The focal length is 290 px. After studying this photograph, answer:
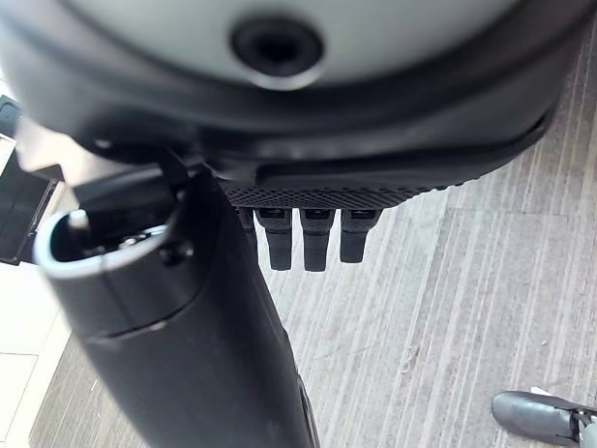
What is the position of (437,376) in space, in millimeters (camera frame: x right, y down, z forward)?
(267, 294, 546)

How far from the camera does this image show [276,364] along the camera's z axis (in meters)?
0.074

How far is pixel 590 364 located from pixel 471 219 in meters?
0.300

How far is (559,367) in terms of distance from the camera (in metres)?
0.452

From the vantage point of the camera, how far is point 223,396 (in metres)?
0.063

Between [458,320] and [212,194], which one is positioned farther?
[458,320]

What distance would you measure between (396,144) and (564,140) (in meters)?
0.708

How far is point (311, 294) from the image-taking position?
783 mm

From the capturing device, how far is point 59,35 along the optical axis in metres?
0.046

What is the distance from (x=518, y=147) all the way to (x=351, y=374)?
682 mm

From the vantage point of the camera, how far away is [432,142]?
0.206ft

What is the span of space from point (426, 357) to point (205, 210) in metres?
0.635

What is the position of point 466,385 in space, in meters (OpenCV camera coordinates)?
(0.305, 0.294, 0.515)

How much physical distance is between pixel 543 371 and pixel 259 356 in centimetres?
60.5

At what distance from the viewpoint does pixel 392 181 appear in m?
0.077

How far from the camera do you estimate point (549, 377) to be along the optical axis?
0.454m

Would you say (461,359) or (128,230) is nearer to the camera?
(128,230)

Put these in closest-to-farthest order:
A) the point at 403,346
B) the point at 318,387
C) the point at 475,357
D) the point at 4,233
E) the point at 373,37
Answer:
the point at 373,37
the point at 475,357
the point at 403,346
the point at 318,387
the point at 4,233

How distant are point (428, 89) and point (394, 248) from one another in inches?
26.30

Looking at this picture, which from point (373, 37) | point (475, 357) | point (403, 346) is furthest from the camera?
point (403, 346)

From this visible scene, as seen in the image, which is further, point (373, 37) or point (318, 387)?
point (318, 387)

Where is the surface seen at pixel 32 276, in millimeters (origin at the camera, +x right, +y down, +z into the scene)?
(-1204, 237, 1313)

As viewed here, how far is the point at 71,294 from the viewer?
0.051m
